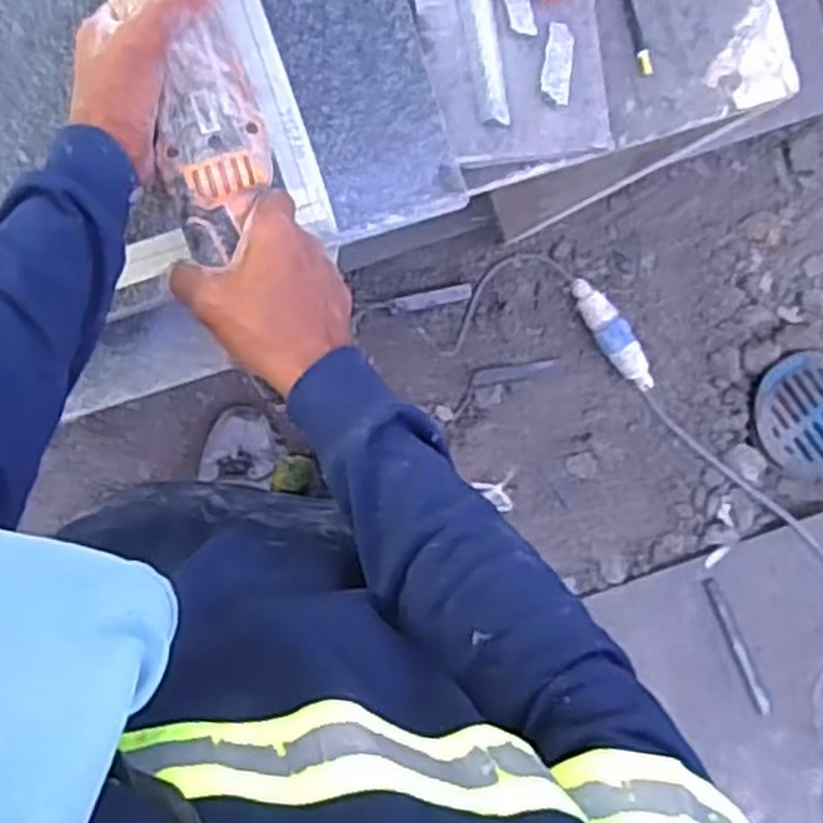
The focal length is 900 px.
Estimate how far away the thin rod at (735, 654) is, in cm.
138.9
